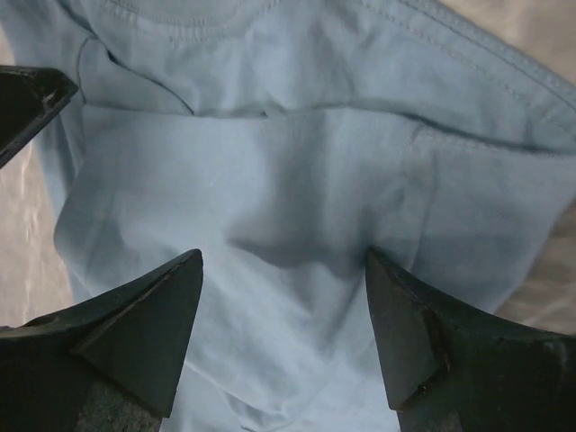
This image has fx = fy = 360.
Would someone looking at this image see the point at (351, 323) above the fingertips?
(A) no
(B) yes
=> (A)
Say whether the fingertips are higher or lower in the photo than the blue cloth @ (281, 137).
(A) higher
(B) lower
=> (B)
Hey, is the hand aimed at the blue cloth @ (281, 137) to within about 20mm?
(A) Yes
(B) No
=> (B)
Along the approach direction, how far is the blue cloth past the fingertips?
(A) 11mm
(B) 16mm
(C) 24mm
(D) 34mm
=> (D)
